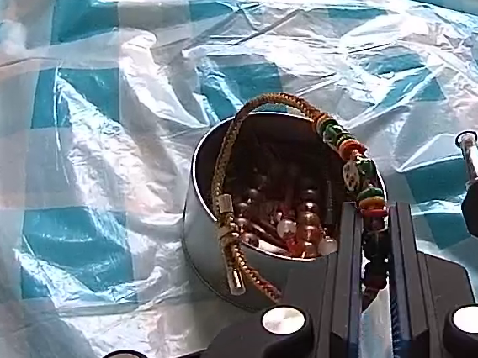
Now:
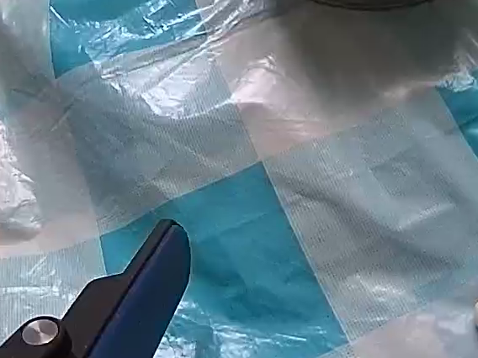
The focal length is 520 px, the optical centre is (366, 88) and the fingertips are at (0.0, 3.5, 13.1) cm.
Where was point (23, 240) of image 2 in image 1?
out of view
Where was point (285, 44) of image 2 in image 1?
[194, 328]
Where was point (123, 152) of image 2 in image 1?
out of view
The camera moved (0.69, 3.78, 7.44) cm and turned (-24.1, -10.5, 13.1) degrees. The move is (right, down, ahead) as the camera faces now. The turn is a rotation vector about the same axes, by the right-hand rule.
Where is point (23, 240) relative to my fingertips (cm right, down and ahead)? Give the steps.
In image 1: out of view, so can't triangulate
Depth ≈ 12.9 cm
Right of the camera ≈ -10.5 cm
Down from the camera ≈ 4.7 cm
Offset = (right, down, depth) − fingertips = (-10.5, 4.7, 12.9) − (0.0, 3.5, 13.1) = (-10.5, 1.2, -0.2) cm
Would the fingertips close on that exact spot? no
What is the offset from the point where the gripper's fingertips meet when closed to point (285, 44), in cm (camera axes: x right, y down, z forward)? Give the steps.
In image 1: (194, 328)
Lens distortion: too large to triangulate
Depth ≈ 17.2 cm
Right of the camera = (x − centre x) × depth / focal length = (285 − 366) × 17.2 / 520 = -2.7 cm
Down from the camera = (y − centre y) × depth / focal length = (44 − 88) × 17.2 / 520 = -1.5 cm
Offset = (right, down, depth) − fingertips = (-2.7, -1.5, 17.2) − (0.0, 3.5, 13.1) = (-2.7, -5.0, 4.1) cm
Would the fingertips close on that exact spot? no
